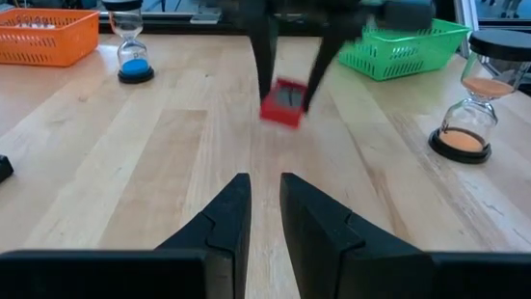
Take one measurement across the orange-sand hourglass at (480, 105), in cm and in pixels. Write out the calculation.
Physical size ≈ 10.5 cm
Opposite edges: (458, 161), (511, 30)
Size in the image = sqrt((511 - 458)^2 + (161 - 30)^2) = 141 px
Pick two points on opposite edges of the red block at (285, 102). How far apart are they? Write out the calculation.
Physical size ≈ 3.0 cm
Opposite edges: (266, 96), (301, 107)
Size in the image = sqrt((301 - 266)^2 + (107 - 96)^2) = 37 px
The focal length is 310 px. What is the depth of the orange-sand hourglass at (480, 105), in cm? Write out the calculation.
Distance from the camera = focal length * physical size / size in the image = 310 * 10.5 / 141 = 23.1 cm
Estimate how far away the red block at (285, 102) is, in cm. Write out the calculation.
Distance from the camera = focal length * physical size / size in the image = 310 * 3.0 / 37 = 25.1 cm
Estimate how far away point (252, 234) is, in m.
0.196
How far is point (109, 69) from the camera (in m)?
0.430
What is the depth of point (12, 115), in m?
0.324
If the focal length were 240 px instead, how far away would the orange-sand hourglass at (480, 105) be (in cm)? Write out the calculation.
Distance from the camera = focal length * physical size / size in the image = 240 * 10.5 / 141 = 17.9 cm
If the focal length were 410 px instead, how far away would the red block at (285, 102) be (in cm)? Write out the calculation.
Distance from the camera = focal length * physical size / size in the image = 410 * 3.0 / 37 = 33.2 cm
